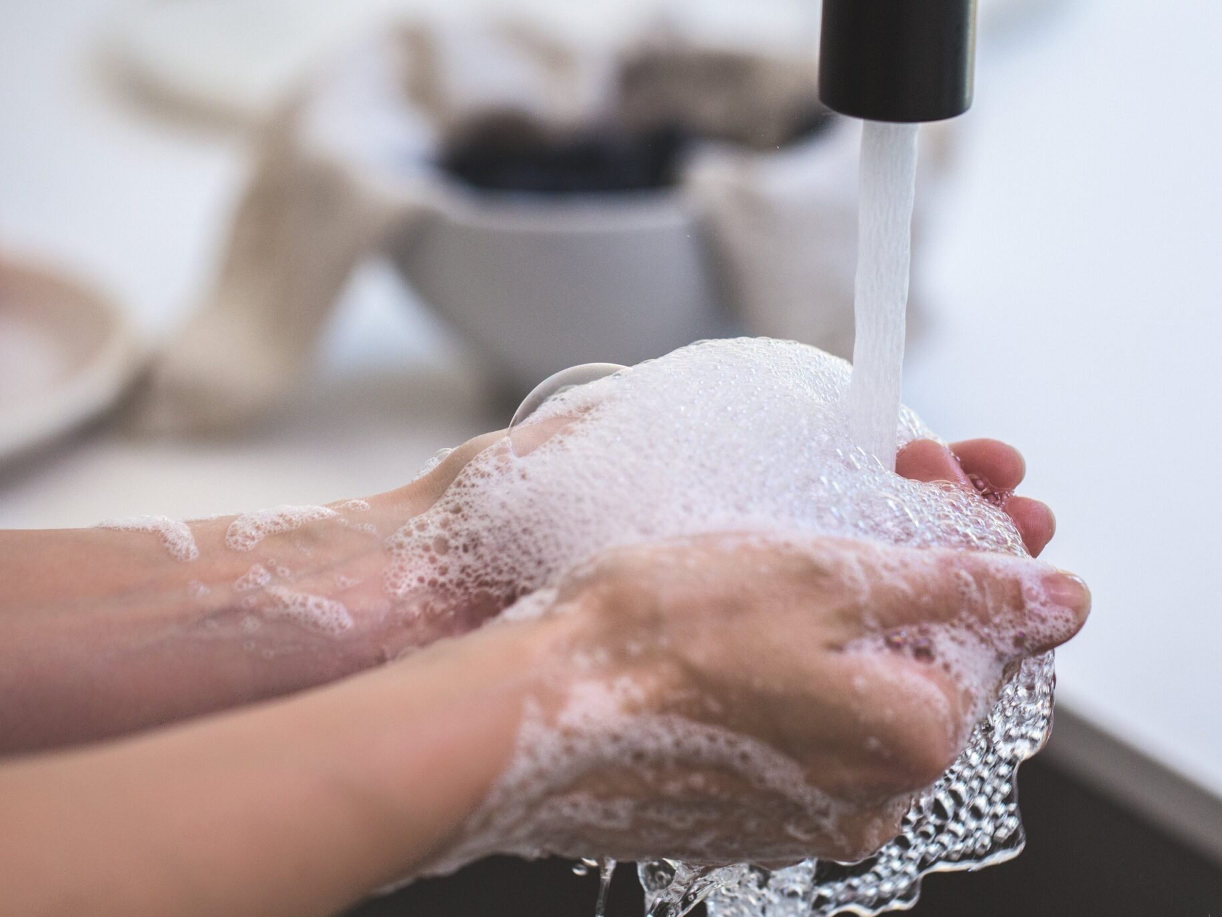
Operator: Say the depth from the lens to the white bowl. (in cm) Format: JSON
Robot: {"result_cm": 98.1}
